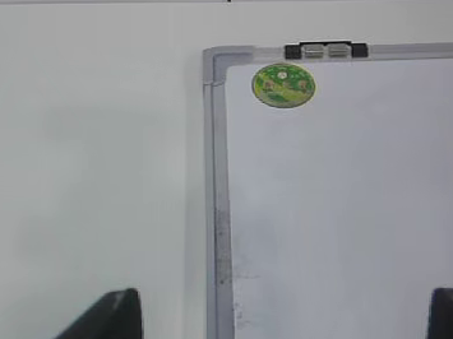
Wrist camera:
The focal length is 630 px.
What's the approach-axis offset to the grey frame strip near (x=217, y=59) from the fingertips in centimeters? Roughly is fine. 44
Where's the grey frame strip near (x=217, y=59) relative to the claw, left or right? left
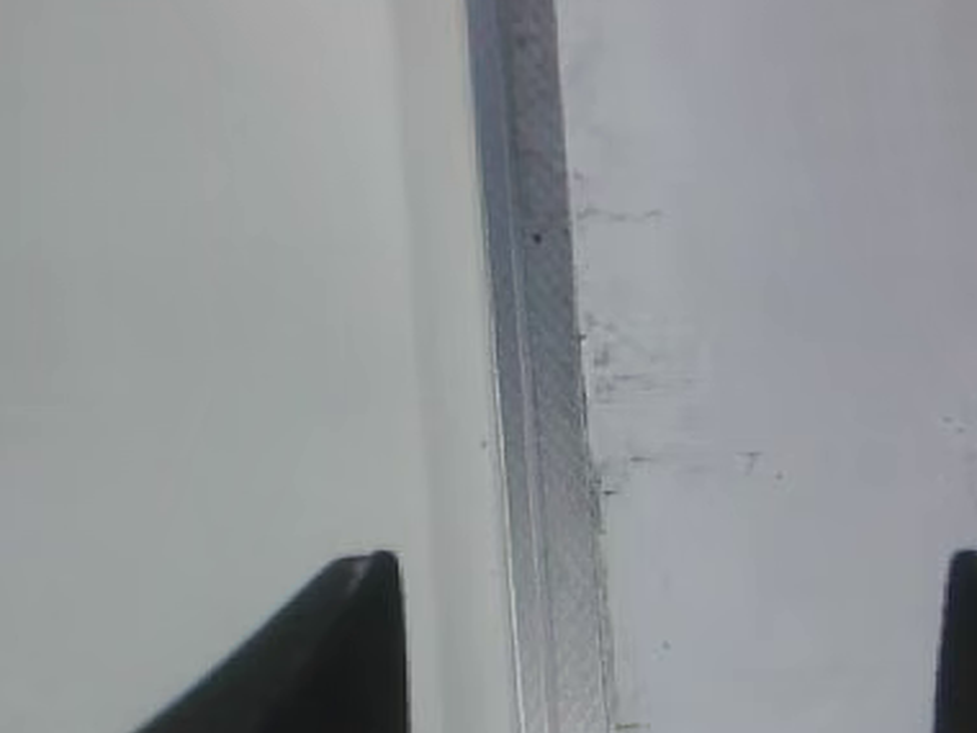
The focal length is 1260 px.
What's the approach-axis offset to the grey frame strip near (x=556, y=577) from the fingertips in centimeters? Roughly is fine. 11
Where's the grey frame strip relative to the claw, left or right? left
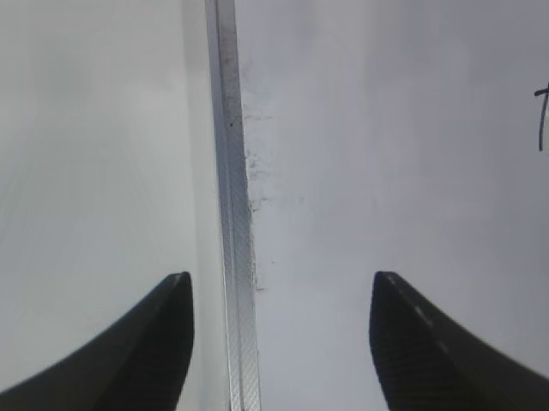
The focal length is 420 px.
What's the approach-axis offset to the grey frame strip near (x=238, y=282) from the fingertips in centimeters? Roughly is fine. 11
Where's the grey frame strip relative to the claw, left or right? left
